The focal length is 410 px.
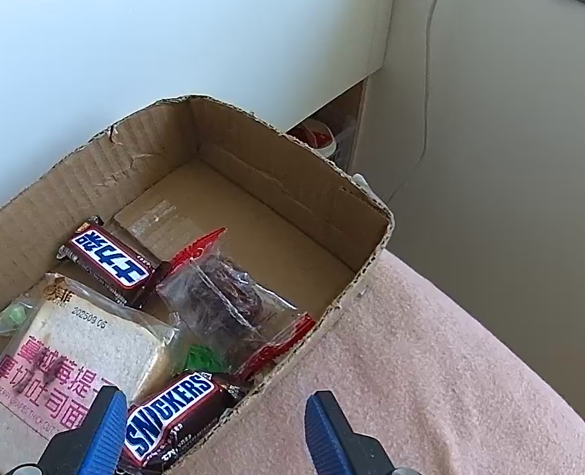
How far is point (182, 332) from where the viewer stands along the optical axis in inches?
7.39

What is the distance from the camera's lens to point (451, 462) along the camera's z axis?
187 millimetres

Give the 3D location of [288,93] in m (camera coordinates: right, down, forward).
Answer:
(0.001, -0.174, 0.479)

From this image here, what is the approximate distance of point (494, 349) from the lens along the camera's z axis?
230 millimetres

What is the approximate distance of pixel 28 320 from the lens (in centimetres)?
17.7

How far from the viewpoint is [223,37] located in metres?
0.340

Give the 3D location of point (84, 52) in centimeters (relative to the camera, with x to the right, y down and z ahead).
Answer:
(-13.5, -13.5, 23.8)

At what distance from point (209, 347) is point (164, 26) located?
0.805ft

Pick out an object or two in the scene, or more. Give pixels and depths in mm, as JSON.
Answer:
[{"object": "pink blanket", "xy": [442, 407], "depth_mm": 205}]

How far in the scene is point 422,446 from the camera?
193 millimetres

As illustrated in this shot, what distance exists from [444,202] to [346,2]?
37.4 centimetres

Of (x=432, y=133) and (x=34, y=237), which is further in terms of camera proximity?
(x=432, y=133)

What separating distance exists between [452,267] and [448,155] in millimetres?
232

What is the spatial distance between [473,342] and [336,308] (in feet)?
0.387

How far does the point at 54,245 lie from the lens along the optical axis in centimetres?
23.1

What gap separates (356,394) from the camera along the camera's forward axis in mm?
208

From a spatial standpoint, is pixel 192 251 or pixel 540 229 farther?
pixel 540 229
